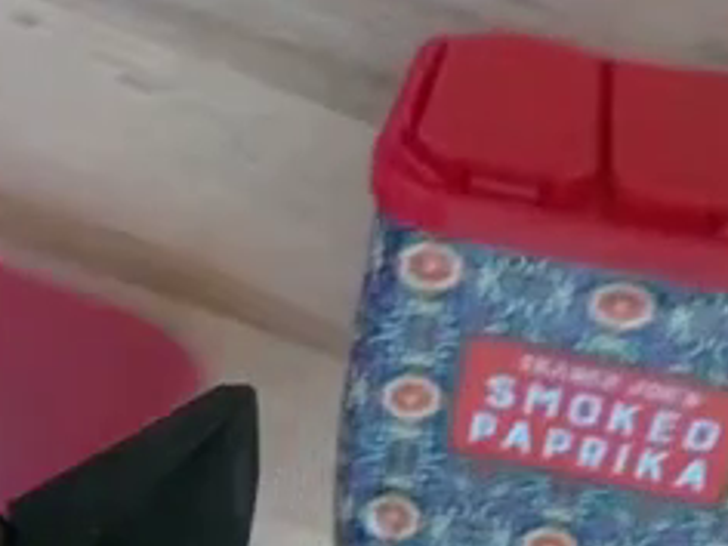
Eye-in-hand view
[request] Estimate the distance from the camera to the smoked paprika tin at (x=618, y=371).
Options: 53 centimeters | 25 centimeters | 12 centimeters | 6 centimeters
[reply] 12 centimeters
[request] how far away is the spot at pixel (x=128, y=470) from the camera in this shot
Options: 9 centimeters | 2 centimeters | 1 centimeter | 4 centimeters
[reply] 9 centimeters
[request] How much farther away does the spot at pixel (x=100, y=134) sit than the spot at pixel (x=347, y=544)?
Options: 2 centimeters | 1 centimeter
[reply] 2 centimeters
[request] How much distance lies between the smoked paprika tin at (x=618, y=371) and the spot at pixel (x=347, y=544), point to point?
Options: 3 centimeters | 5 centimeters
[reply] 5 centimeters
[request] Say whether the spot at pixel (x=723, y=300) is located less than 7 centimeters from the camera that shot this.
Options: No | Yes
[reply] No
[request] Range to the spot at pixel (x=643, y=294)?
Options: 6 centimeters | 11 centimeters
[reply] 11 centimeters
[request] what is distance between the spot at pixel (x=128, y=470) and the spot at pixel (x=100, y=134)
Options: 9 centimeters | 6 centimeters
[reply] 9 centimeters
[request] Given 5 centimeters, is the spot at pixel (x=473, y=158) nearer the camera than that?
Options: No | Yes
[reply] No
